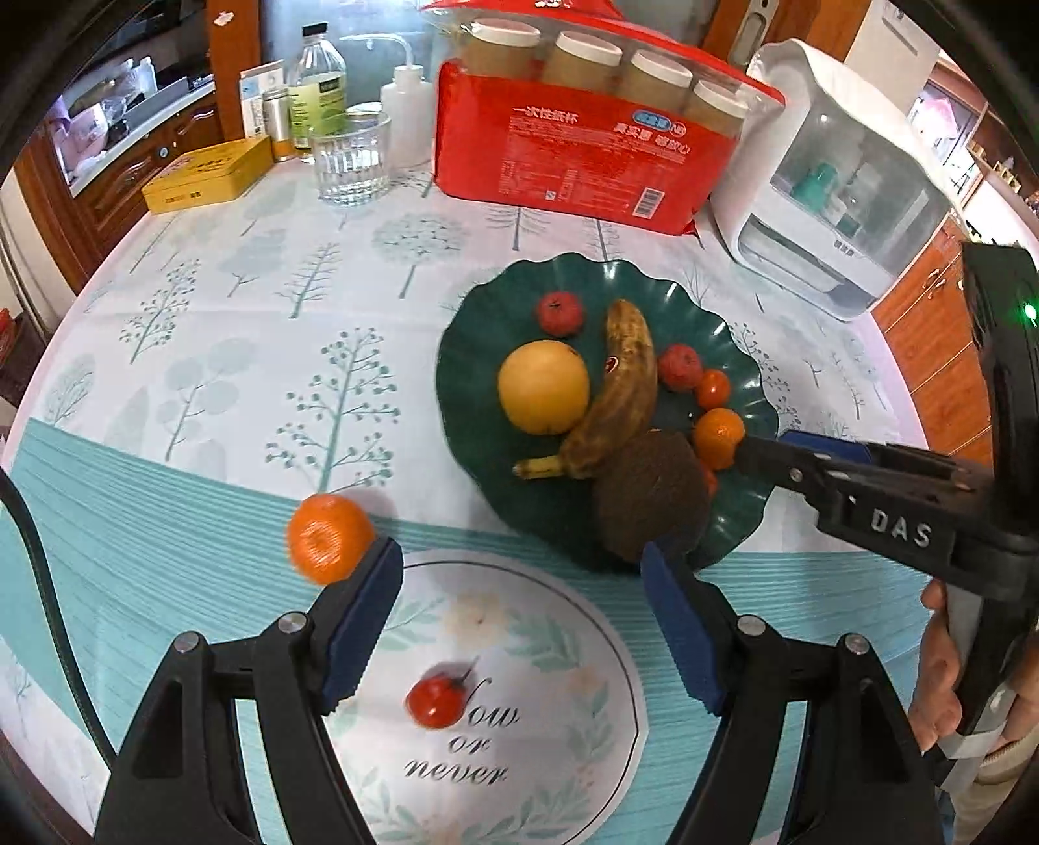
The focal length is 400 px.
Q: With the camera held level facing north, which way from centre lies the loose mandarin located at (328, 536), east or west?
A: west
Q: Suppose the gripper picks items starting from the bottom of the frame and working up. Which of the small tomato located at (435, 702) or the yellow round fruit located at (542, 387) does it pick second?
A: the yellow round fruit
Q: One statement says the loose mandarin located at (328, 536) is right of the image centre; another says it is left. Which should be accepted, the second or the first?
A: the second
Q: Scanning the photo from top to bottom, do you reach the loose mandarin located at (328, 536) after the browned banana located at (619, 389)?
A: yes
